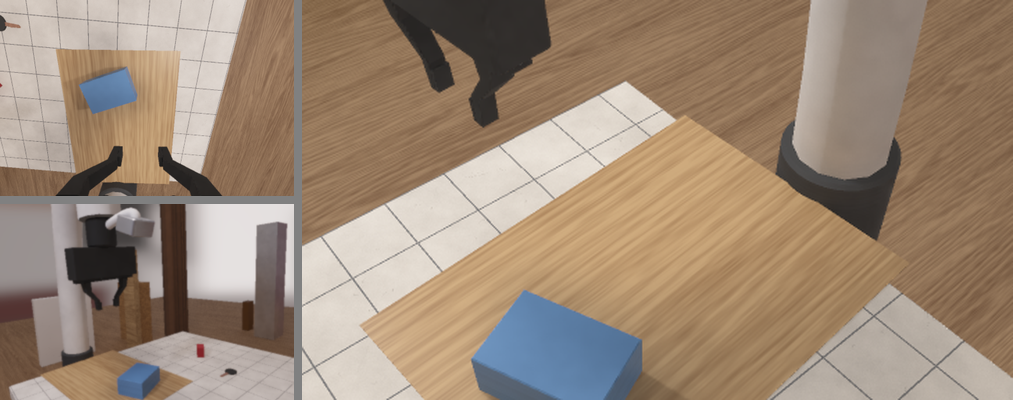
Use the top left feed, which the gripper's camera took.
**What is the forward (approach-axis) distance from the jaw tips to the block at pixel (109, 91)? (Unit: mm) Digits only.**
145

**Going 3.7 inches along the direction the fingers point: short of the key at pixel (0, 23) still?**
yes

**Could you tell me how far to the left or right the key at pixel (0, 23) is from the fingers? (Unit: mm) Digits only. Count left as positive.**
231

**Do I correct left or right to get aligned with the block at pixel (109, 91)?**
left

